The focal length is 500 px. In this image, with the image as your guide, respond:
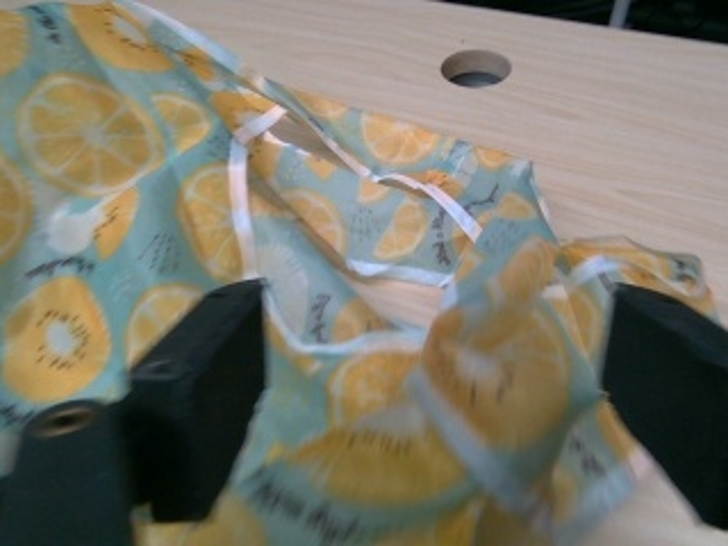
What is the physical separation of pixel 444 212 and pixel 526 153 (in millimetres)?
84

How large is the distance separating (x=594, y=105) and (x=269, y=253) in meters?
0.23

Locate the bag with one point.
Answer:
(494, 376)

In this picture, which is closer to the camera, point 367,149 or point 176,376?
point 176,376

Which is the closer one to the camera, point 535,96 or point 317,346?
point 317,346

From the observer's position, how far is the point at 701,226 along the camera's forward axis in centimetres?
24.0

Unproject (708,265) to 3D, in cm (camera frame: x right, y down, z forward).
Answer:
(16.3, -0.4, 22.6)

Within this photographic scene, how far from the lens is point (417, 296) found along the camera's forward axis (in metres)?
0.23

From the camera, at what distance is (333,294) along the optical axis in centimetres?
21.4

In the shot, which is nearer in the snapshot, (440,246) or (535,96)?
(440,246)

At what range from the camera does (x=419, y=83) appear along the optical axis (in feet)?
1.13

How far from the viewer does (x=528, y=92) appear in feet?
1.06

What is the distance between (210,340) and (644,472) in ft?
0.57

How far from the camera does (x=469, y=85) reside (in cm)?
34.9

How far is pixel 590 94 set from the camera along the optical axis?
0.31 meters

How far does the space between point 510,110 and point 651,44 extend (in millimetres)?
127

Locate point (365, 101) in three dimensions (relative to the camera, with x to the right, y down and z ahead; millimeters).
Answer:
(1, -118, 339)

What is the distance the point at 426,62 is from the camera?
35.9cm
